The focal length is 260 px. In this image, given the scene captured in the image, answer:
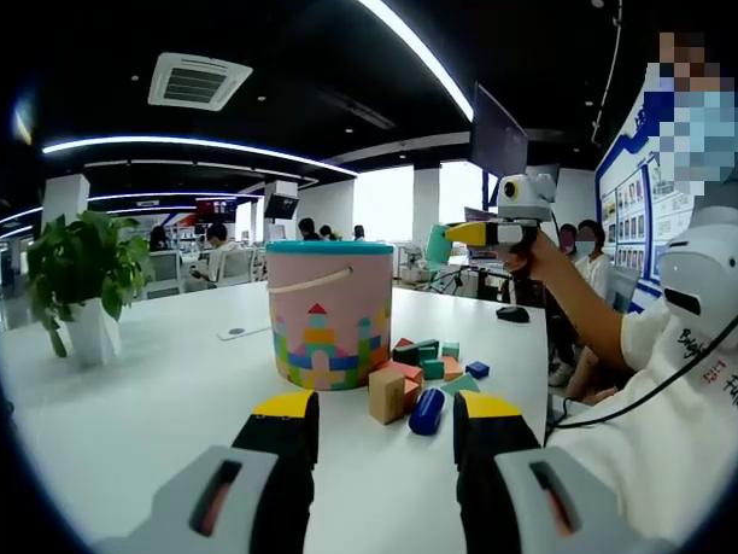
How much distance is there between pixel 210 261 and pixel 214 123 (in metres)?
2.388

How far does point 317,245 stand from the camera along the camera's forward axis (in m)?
0.301

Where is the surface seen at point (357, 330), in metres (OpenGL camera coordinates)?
(-0.015, -0.069, -0.326)

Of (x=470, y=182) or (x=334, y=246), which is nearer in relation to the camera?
(x=334, y=246)

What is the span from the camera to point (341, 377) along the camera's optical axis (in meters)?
0.329

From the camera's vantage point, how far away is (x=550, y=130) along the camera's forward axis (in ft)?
8.542

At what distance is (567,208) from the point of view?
326.3 centimetres

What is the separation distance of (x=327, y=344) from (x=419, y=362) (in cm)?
16.8

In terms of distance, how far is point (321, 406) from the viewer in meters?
0.294

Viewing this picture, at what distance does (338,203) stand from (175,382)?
6.080m

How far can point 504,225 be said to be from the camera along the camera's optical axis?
27.0 cm

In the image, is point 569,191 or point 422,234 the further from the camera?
point 422,234

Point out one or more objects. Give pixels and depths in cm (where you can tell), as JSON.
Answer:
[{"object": "plain wooden cube", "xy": [386, 394], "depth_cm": 25.4}, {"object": "potted plant", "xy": [83, 280]}, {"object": "white table", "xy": [146, 401]}, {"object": "teal block", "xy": [439, 244], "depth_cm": 28.6}, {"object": "blue cylinder", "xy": [427, 412], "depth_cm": 24.2}, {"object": "pink bucket", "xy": [329, 314], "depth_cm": 31.4}]

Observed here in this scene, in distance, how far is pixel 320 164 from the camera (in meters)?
4.902

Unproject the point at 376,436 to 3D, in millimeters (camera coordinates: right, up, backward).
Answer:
(7, -176, -241)

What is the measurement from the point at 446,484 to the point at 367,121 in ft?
14.006

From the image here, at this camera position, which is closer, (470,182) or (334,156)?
(470,182)

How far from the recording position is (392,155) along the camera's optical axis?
4.911 meters
